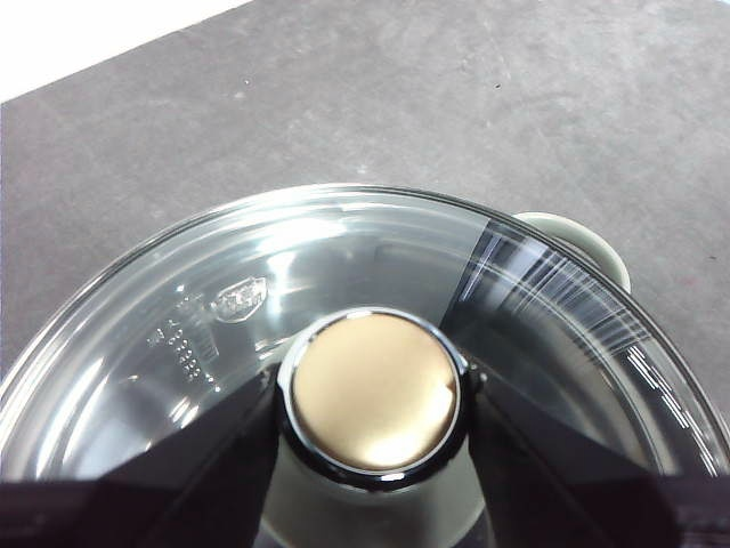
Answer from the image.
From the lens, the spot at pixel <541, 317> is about 22.2 centimeters away.
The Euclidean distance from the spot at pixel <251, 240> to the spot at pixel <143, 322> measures 5.6 centimeters.
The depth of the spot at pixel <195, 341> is 21.0 centimeters.
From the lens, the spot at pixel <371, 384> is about 11.5 centimeters away.
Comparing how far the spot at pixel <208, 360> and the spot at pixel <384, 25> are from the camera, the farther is the spot at pixel <384, 25>.
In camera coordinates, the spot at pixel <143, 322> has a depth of 20.1 centimeters.
